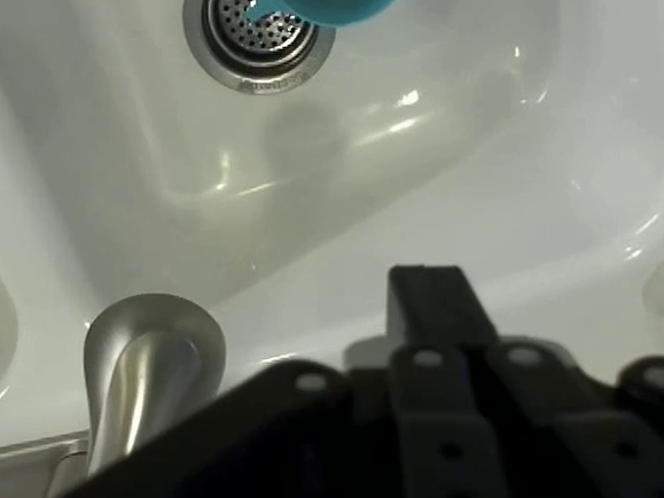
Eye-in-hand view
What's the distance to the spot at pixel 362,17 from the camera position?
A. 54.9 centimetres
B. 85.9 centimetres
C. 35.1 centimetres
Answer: A
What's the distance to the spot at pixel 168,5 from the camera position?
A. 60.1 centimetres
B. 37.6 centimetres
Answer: A
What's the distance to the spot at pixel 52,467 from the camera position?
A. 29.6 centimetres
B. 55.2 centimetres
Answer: B
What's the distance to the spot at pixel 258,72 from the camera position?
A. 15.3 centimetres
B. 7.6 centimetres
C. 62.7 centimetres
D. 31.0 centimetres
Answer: C
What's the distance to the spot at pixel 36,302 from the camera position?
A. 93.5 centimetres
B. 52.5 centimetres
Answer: B
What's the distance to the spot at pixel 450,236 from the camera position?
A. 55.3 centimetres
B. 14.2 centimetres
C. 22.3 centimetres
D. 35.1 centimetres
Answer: A
